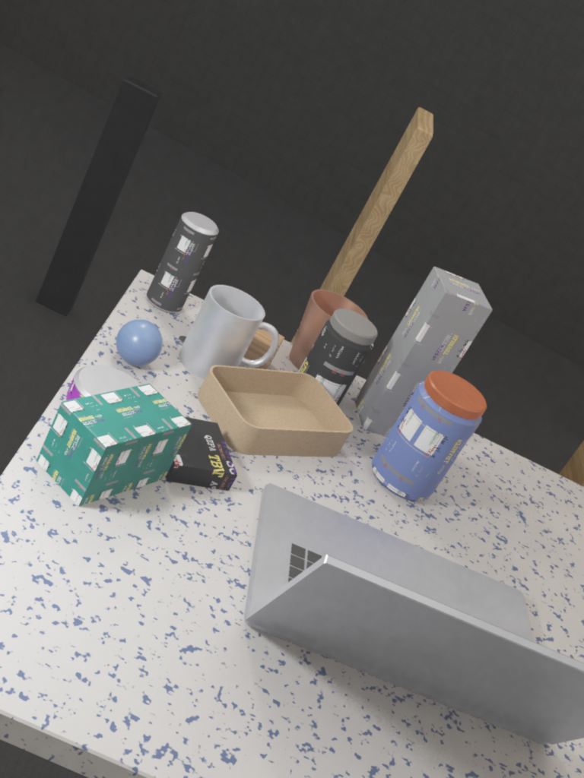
Can you tell how far the mug at pixel 225,332 is from the camera, in m? -> It's 1.33 metres away.
Can you tell how far the box at pixel 203,458 is from the camera, in m? -> It's 1.17 metres away.
Can you tell how far the spot at pixel 314,608 is from the camera, in m? -> It's 0.93 metres away.
